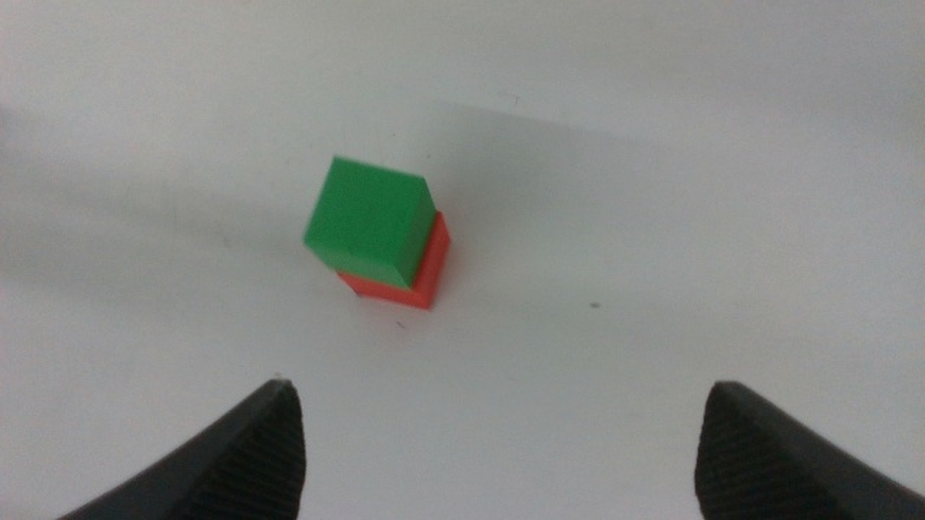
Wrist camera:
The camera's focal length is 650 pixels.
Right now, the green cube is 22 cm from the gripper tips.
